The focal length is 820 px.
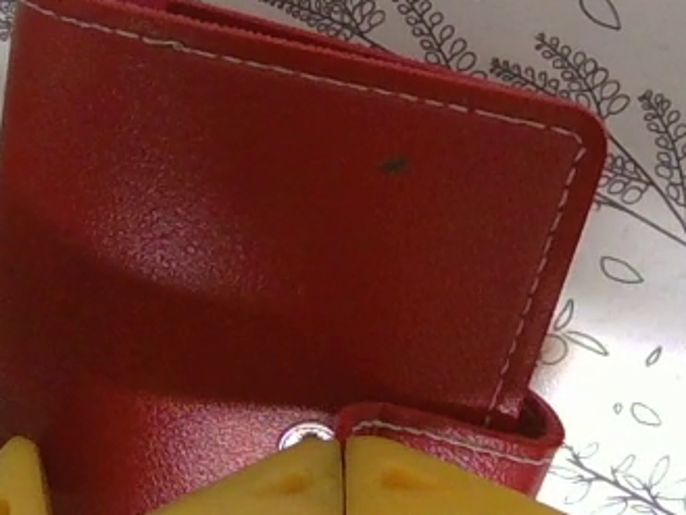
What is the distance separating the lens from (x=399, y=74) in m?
0.093

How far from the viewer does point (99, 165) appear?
0.097 meters

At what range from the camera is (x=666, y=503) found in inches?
5.10

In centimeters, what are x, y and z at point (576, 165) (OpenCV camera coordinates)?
(2.8, -1.1, 9.6)

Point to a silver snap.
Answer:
[305, 434]

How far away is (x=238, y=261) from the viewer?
10.2 cm

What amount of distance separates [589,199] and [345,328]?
0.034 meters

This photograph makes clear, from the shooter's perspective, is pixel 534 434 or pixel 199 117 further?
pixel 534 434

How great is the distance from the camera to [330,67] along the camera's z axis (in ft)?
0.303

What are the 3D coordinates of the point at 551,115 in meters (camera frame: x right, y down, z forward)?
(0.024, -0.017, 0.094)

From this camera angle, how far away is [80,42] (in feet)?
0.300

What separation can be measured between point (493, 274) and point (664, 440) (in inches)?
1.81

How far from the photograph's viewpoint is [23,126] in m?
0.099

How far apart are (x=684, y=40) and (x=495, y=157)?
0.105 ft

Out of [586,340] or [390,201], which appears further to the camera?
[586,340]

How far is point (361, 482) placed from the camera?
0.081 m
